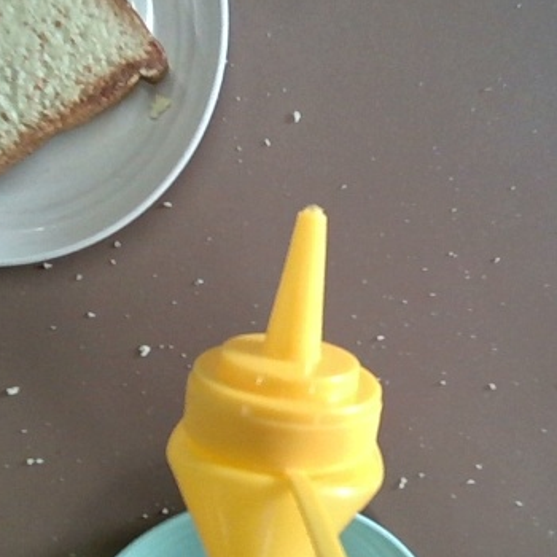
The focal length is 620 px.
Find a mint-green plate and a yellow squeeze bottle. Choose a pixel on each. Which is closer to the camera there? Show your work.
Mint-green plate: at (166, 554), depth ≈ 30.5 cm
Yellow squeeze bottle: at (276, 462), depth ≈ 10.7 cm
Depths: 10.7 < 30.5
Closer: yellow squeeze bottle
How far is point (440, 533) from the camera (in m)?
0.346
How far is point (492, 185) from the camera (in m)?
0.306
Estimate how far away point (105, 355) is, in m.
0.294
